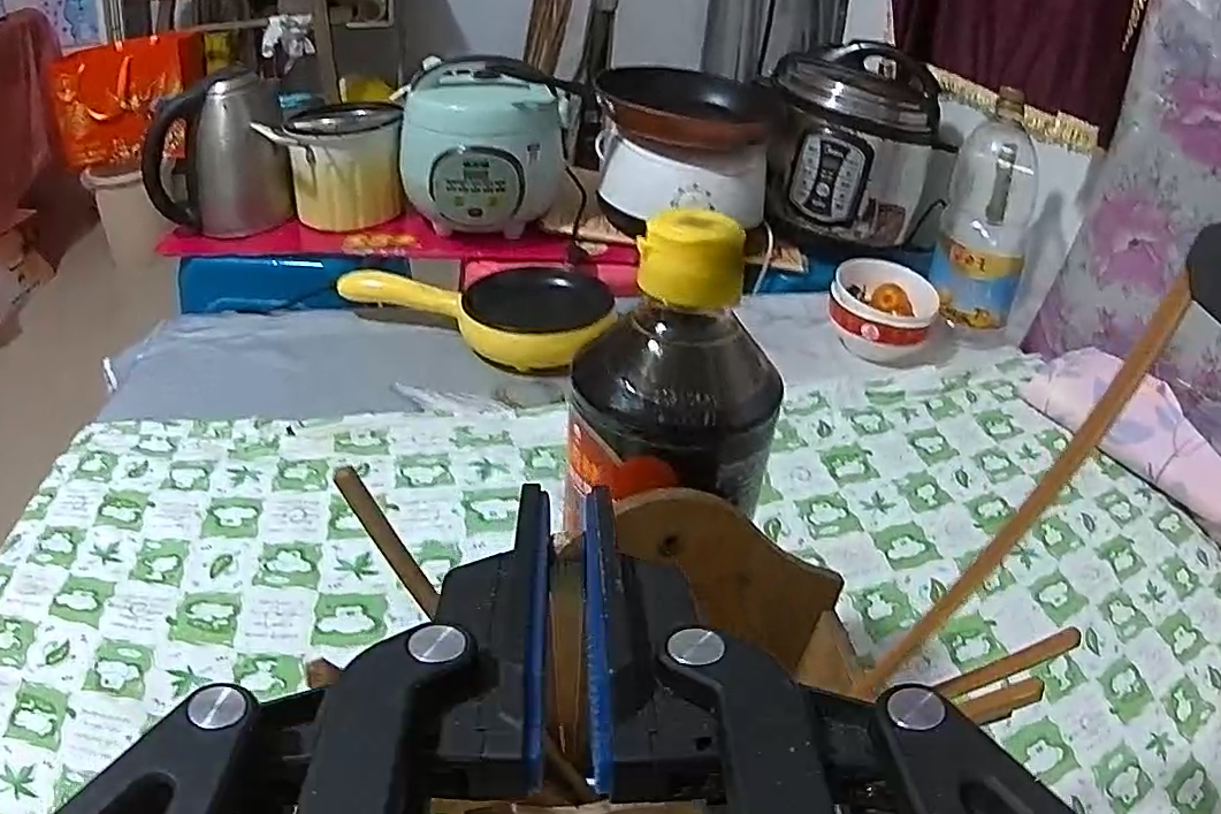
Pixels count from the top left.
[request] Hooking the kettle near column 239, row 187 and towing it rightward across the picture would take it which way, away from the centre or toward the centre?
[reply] toward the centre
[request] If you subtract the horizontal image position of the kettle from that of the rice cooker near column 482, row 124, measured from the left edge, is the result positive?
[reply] yes
